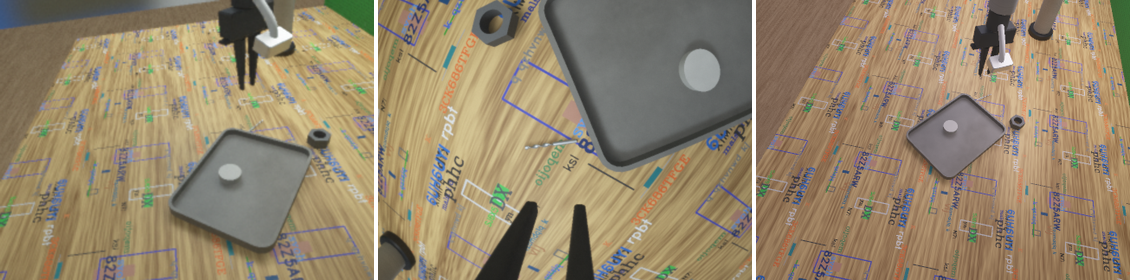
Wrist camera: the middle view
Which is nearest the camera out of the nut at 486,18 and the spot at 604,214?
nut at 486,18

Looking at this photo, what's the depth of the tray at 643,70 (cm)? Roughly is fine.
19

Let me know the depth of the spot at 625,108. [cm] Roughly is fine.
20

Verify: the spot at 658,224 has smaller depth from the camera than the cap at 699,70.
No

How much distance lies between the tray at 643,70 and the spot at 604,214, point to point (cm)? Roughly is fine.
16

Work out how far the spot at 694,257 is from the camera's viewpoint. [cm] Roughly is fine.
24

